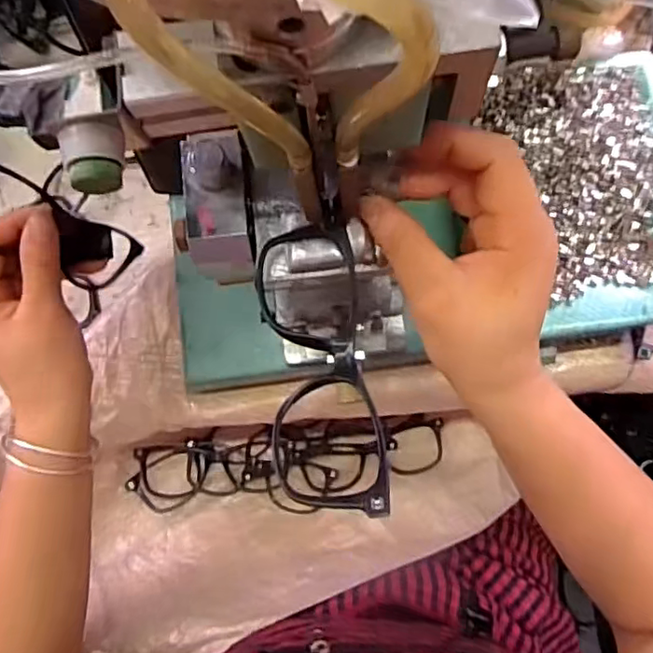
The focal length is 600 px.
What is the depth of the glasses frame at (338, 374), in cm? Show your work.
Edges: (308, 224), (338, 509)
True span ≈ 12.8 cm
Span in the image = √((338 − 308)² + (509 − 224)²) = 287 px
Distance from the camera = focal length × true span / span in the image = 600 × 12.8 / 287 = 26.8 cm
